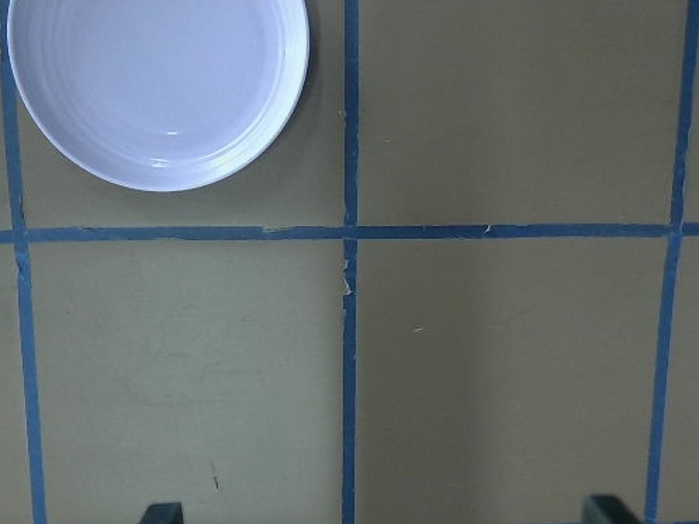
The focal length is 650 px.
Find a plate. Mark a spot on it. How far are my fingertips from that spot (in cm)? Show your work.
Where the fingertips would meet: pixel (379, 514), depth ≈ 16.0 cm
Plate: pixel (161, 52), depth ≈ 45.9 cm
Ahead = object depth - fingertip depth = 45.9 - 16.0 = 29.9 cm
Right of the fingertips ≈ -13.0 cm
Down from the fingertips ≈ -21.8 cm
Total distance = √(ahead² + right² + down²) = √(29.9² + (-13.0)² + (-21.8)²) = 39.2 cm
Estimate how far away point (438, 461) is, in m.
0.51
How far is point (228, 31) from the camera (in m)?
0.46
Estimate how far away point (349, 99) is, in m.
0.47
